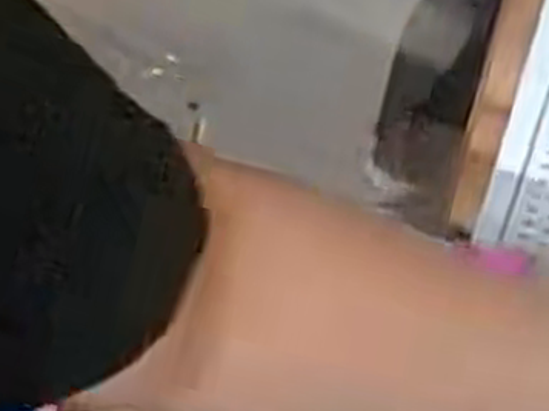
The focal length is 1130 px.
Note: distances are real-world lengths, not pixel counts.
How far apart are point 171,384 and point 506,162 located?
304mm

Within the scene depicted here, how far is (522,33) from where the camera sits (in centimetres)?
80.5

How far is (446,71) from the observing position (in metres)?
1.681

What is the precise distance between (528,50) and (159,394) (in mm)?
351

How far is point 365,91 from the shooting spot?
1751mm

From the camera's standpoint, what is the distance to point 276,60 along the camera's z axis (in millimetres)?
1783

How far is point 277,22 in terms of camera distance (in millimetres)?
1754

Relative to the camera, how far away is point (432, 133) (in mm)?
1398

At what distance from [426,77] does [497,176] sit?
0.829 meters

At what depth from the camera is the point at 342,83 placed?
175.7cm

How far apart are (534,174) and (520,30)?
11.7 cm

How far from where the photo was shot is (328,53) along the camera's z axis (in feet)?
5.730

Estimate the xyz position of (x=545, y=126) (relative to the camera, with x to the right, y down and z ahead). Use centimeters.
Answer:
(19.2, -5.5, 83.3)

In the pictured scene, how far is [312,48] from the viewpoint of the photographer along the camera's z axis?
5.747 ft

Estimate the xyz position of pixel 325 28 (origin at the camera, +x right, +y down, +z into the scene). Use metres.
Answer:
(0.075, -0.265, 1.730)

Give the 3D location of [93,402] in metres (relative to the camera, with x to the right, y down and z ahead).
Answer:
(-0.129, 0.141, 0.797)

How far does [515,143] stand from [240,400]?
28.2cm
